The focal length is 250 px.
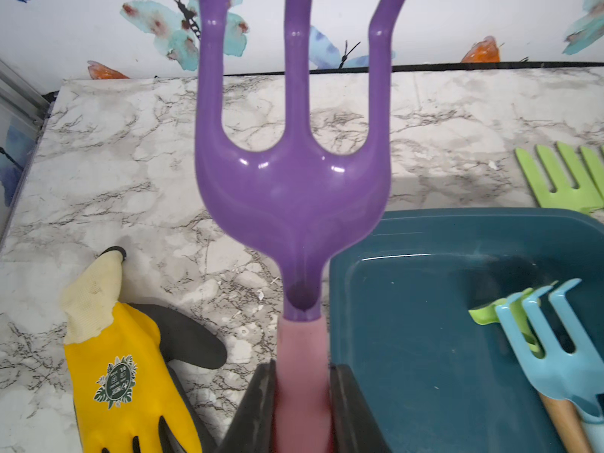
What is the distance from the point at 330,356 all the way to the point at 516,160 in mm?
319

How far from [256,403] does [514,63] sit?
1.730ft

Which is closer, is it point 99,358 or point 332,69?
point 99,358

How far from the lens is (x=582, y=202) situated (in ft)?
0.971

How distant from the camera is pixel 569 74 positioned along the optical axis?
0.361 meters

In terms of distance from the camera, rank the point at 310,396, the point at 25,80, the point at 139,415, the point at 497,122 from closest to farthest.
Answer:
1. the point at 310,396
2. the point at 139,415
3. the point at 497,122
4. the point at 25,80

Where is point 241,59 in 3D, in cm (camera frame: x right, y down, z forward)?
(-8.6, -22.0, 36.1)

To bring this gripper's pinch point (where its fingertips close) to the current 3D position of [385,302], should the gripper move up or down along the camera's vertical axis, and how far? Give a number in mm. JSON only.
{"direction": "down", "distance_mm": 22}

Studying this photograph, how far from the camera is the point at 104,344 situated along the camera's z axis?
242 millimetres

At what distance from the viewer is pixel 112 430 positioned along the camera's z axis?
0.702 ft

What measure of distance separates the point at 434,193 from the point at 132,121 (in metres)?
0.403

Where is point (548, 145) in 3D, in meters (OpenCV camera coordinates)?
(0.310, -0.096, 0.325)

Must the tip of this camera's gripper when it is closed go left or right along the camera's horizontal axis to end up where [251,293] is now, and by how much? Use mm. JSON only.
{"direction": "left", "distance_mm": 53}

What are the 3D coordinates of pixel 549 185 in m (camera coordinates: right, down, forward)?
(0.295, -0.046, 0.307)

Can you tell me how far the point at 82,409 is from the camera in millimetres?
224

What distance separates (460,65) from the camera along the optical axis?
0.376m

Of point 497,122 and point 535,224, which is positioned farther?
point 497,122

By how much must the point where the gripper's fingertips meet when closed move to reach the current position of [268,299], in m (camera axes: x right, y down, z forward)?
(-0.035, 0.022, 0.176)

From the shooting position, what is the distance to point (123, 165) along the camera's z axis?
32.2 cm

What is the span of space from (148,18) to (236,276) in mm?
312

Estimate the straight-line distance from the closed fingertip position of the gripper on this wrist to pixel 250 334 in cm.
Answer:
18.1

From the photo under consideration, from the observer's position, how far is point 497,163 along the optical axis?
318 millimetres

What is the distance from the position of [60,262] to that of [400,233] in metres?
0.372

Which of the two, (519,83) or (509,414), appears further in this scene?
(519,83)

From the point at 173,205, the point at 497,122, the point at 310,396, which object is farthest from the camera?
the point at 497,122

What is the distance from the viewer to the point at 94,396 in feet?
0.741

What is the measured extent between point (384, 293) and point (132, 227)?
295 millimetres
